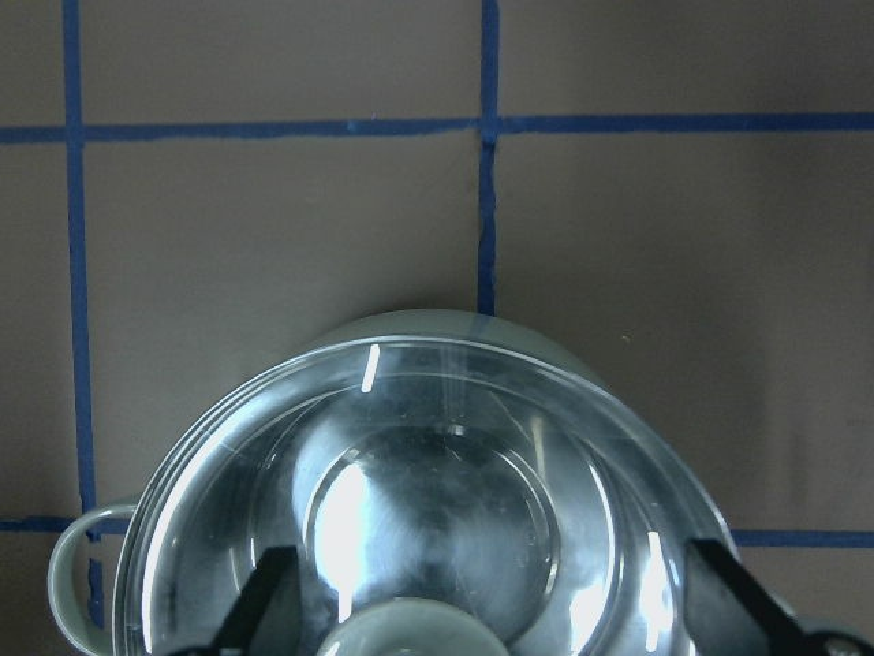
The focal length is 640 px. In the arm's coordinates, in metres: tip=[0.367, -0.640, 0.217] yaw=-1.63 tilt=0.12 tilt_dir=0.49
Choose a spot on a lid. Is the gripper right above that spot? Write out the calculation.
Lid: pixel (411, 507)
Where the gripper would land: (485, 435)
Error right in the picture ≈ -0.041 m
Error up in the picture ≈ -0.040 m
Picture right, in the arm's axes = (cos(yaw), sin(yaw)) = (cos(-1.63), sin(-1.63)) = (-0.059, -0.998)
Picture up, in the arm's axes = (-sin(yaw), cos(yaw)) = (0.998, -0.059)
Move = error right × picture right + error up × picture up = -0.041 × (-0.059, -0.998) + (-0.040) × (0.998, -0.059) = (-0.038, 0.043) m
Target = tip + move = (0.367, -0.640) + (-0.038, 0.043) = (0.329, -0.597) m
Distance to move = √((-0.038)² + 0.043²) = 0.057 m
Lined up (within 0.02 m)? 0.057 ≥ 0.02, so no
